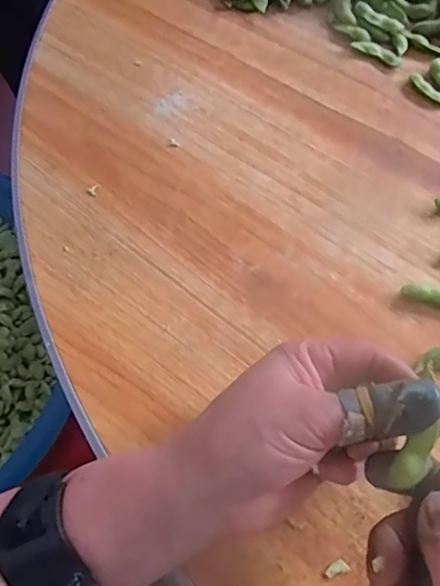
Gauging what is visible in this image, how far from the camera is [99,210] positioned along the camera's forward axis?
0.40 metres

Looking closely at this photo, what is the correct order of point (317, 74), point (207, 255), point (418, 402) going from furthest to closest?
point (317, 74)
point (207, 255)
point (418, 402)

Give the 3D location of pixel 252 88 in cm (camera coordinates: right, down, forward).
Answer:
(2.7, -16.8, 45.8)

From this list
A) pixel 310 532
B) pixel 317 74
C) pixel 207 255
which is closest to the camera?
pixel 310 532

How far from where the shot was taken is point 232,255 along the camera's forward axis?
0.38 meters

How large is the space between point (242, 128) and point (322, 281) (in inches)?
5.78

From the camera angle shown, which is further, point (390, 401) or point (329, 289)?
point (329, 289)

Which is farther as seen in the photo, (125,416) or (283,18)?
(283,18)

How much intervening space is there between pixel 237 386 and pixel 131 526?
7.9cm

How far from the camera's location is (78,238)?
387 millimetres

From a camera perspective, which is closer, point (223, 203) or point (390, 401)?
point (390, 401)

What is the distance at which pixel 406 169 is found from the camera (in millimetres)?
405

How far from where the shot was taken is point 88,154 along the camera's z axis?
43.1 cm

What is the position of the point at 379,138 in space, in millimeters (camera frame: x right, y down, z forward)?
(120, -116, 418)

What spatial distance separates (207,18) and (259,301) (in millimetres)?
287

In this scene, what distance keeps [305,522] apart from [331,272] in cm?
15.8

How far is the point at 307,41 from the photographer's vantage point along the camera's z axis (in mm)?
477

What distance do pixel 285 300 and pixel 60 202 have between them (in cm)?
17.9

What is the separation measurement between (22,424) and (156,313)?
0.20m

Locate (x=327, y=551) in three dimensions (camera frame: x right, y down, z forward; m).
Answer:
(0.056, 0.135, 0.284)

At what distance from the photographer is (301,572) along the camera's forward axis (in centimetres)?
28.0

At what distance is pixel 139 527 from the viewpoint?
248 millimetres

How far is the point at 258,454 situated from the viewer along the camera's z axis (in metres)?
0.23
